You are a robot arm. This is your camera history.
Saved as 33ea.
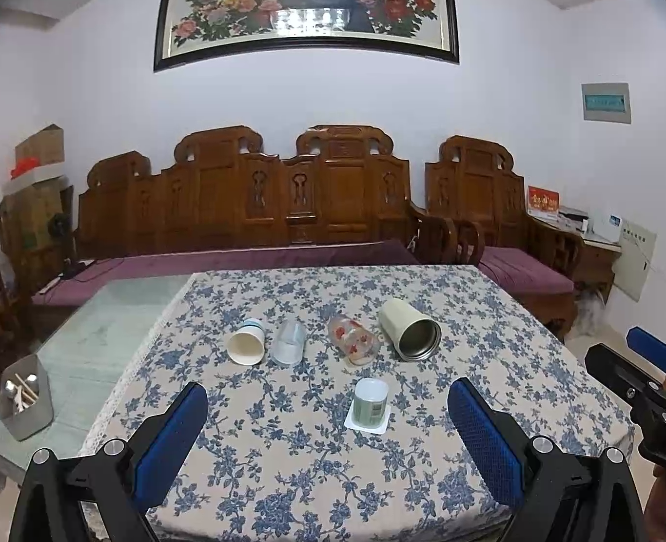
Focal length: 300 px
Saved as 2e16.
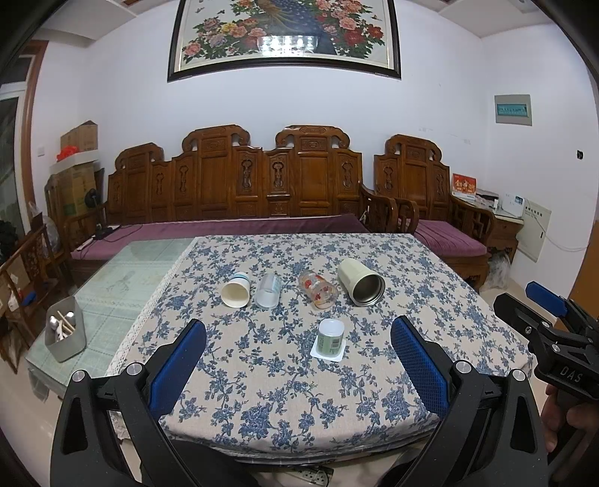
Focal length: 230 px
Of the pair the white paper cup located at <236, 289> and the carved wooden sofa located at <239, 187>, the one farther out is the carved wooden sofa.
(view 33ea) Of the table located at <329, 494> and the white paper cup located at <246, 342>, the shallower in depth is the table.
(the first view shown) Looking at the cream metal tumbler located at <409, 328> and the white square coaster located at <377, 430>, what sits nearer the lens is the white square coaster.
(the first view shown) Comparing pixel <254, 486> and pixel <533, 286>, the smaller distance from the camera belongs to pixel <254, 486>.
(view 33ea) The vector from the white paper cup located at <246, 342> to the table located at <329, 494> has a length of thirty-one centimetres.
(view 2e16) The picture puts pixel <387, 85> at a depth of one hundred thirty-one centimetres.
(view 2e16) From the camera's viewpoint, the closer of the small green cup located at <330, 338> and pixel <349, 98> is the small green cup located at <330, 338>.
